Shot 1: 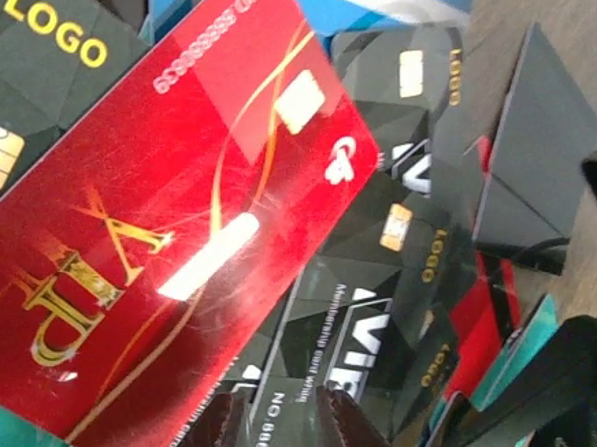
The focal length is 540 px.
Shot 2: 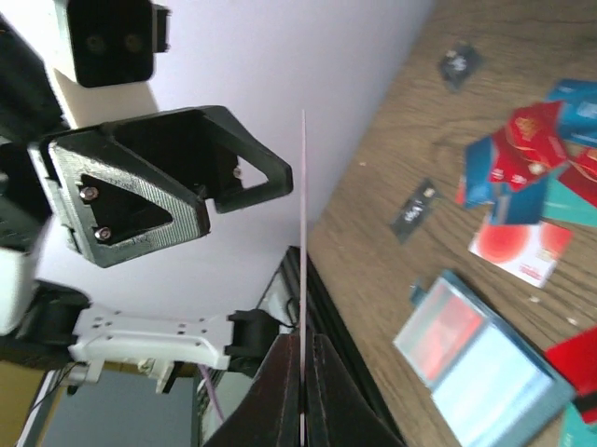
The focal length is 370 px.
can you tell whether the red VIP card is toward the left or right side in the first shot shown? left
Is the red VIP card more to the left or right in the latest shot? right
